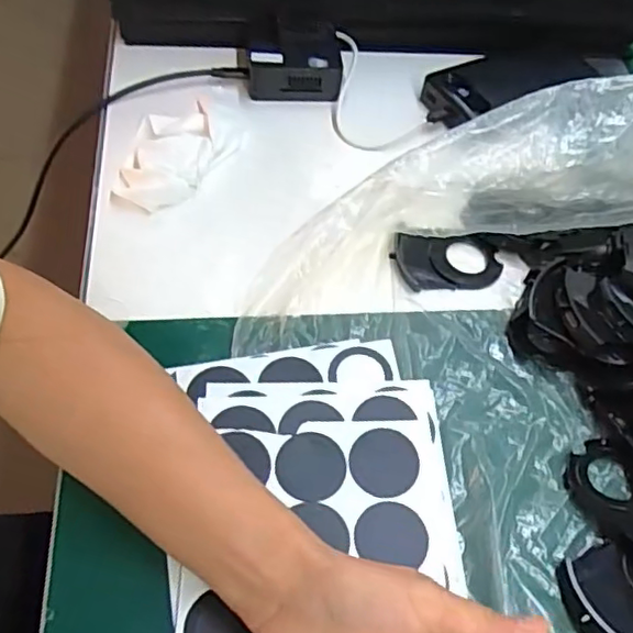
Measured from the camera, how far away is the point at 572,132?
426 mm

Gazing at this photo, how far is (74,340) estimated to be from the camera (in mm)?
337

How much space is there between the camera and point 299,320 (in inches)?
17.01

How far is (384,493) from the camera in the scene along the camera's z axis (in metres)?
0.367

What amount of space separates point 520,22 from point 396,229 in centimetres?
29.5

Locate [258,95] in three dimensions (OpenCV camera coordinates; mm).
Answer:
(-49, -187, 553)

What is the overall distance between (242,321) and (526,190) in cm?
20.4

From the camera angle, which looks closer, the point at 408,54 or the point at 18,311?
the point at 18,311

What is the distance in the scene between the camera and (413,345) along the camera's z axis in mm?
424

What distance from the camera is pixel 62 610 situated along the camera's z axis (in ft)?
1.052

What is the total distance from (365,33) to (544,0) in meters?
0.163

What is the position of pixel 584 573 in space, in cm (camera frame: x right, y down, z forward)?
(14.3, 13.7, 34.8)

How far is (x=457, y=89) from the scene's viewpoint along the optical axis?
55.3 centimetres

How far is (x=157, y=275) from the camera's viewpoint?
1.473ft

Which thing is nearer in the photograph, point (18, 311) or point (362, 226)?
point (18, 311)

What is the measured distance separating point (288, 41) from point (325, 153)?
10.2 centimetres

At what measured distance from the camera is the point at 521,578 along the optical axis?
0.352 m

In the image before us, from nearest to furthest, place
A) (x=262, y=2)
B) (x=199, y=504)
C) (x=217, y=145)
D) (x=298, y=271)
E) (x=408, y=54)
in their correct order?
(x=199, y=504) < (x=298, y=271) < (x=217, y=145) < (x=262, y=2) < (x=408, y=54)

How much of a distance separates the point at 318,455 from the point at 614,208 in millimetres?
255

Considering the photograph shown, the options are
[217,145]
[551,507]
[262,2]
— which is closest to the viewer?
[551,507]

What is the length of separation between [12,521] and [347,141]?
0.400 m

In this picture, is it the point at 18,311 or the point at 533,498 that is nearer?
the point at 18,311

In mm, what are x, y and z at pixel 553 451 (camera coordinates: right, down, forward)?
(144, 82, 397)
